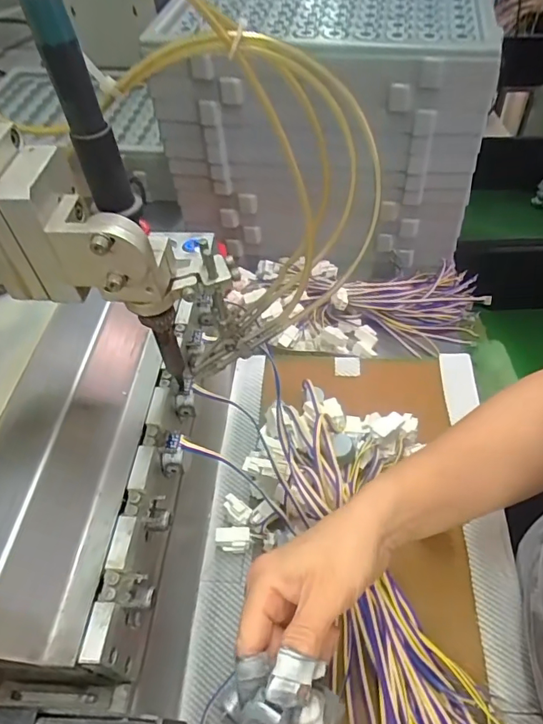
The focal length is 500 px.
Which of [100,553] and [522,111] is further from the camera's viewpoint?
[522,111]

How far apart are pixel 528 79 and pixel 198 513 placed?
218.0 centimetres

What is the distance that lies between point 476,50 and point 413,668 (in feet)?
1.978

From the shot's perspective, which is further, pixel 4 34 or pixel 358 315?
pixel 4 34

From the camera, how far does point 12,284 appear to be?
0.244 m

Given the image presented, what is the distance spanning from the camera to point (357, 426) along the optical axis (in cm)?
47.4

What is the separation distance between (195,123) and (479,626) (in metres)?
0.632

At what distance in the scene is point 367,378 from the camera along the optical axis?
558mm

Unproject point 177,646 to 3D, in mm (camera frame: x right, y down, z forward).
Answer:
(-73, 224, 382)

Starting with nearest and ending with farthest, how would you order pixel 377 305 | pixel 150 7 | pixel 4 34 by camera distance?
pixel 377 305
pixel 150 7
pixel 4 34

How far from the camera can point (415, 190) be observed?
66.6 centimetres

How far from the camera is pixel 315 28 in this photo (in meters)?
0.620

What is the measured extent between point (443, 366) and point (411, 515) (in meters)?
0.290

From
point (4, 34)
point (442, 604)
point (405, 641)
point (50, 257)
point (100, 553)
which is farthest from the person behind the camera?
point (4, 34)

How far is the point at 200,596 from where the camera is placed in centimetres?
40.7

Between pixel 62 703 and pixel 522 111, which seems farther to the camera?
pixel 522 111

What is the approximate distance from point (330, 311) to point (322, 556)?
1.391ft

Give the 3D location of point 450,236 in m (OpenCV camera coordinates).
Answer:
(0.260, -0.179, 0.714)

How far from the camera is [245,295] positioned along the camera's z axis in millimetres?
665

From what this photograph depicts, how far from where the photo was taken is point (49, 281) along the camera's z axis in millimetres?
243

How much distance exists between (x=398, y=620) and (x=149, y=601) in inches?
7.52

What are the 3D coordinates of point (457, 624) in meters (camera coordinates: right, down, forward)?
(0.151, 0.213, 0.378)

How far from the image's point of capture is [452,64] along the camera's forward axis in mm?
550
